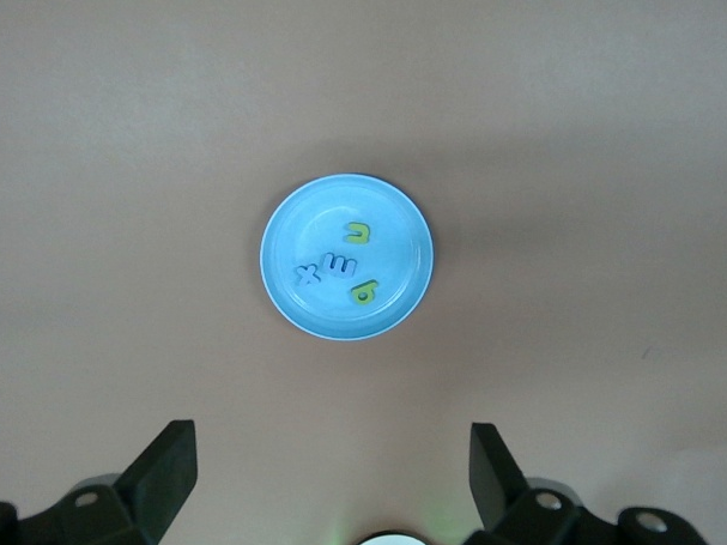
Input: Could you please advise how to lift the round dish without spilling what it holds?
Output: Grip the rim and keep it level.
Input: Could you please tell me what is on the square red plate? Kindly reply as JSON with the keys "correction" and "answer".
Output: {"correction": "The plate is round and blue, not square and red.", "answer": "Small letter-shaped pieces"}
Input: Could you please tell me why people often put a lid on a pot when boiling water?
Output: A lid keeps the heat in, so the water boils sooner.
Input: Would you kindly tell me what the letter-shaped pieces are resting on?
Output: On the plate.
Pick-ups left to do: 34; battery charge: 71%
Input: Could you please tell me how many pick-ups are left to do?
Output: 34 pick-ups
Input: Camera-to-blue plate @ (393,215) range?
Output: 54.7 cm or so.
